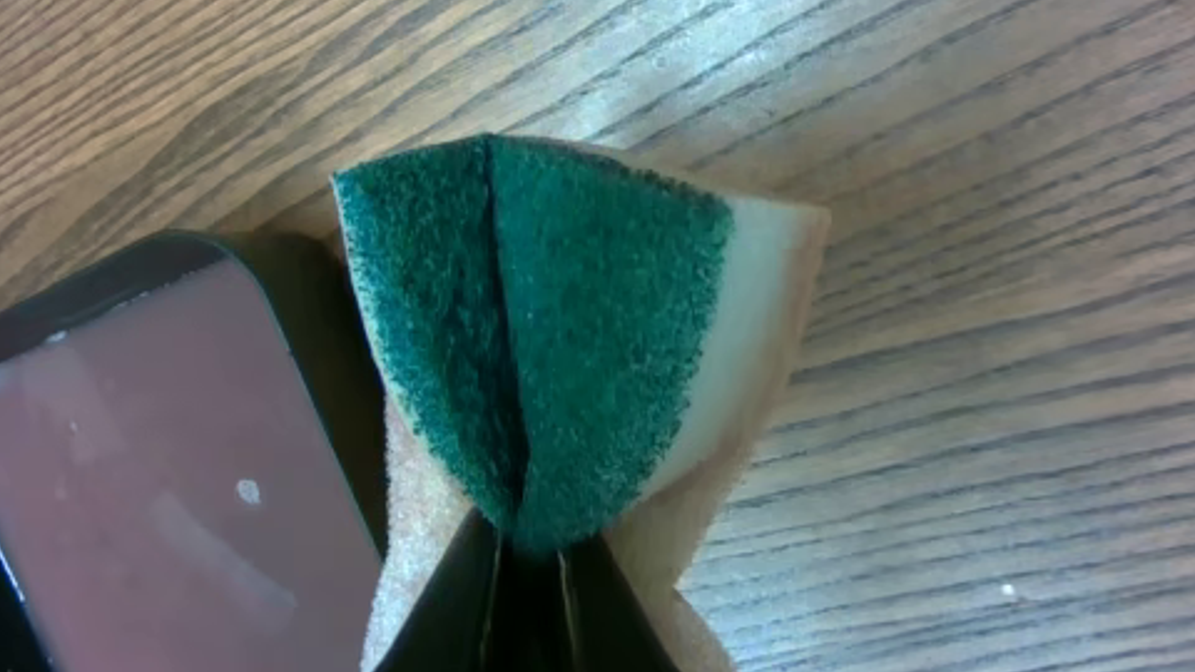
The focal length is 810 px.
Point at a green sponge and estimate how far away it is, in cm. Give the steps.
Position in the image: (536, 255)
Edges: (516, 141), (611, 522)
Apparent size = √((611 - 516)² + (522 - 141)²) = 393 px
True size ≈ 4.1 cm
Distance = focal length · true size / apparent size = 810 · 4.1 / 393 = 8.5 cm
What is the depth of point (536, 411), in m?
0.083
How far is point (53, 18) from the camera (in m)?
0.237
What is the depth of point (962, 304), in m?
0.176
